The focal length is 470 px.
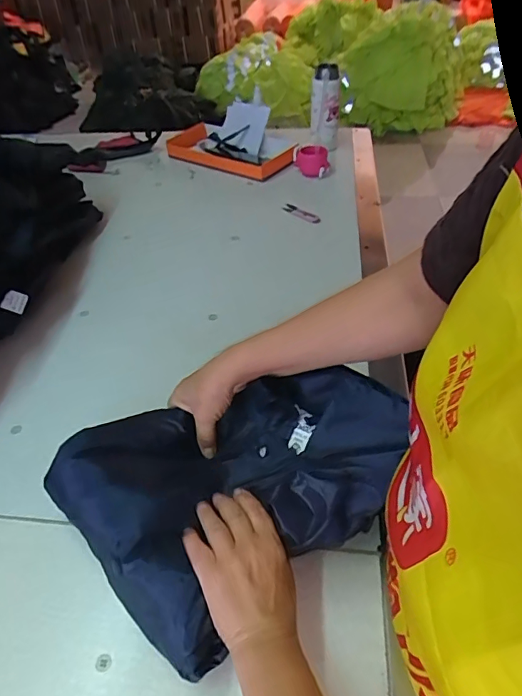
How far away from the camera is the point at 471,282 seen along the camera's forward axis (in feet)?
0.963

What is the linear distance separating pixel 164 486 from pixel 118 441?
0.232 feet

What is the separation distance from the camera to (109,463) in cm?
46.4

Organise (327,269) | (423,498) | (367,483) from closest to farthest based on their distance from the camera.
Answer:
(423,498) < (367,483) < (327,269)

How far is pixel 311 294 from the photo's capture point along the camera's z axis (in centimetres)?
111.4

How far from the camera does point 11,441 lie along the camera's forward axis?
61.1cm

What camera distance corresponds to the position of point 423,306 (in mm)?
412

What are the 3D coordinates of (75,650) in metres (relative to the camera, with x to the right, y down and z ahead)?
(-0.169, 0.275, 0.420)

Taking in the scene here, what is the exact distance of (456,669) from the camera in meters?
0.218

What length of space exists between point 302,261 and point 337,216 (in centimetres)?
14.6

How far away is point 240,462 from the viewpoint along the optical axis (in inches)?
19.12

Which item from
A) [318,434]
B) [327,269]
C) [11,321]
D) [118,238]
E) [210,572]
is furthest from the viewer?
[327,269]

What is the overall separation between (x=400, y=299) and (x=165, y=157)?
982 millimetres

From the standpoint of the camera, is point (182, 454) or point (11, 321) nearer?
point (182, 454)

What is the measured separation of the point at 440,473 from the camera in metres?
0.263

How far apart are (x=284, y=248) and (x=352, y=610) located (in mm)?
750

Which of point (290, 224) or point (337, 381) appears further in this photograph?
point (290, 224)

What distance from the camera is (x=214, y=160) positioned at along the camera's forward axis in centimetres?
118.0

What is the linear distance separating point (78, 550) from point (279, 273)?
711mm

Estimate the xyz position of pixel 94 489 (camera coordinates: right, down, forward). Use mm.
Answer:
(-158, 135, 444)

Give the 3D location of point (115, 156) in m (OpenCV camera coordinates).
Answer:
(-0.381, -0.500, 1.246)

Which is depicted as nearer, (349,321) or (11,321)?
(349,321)
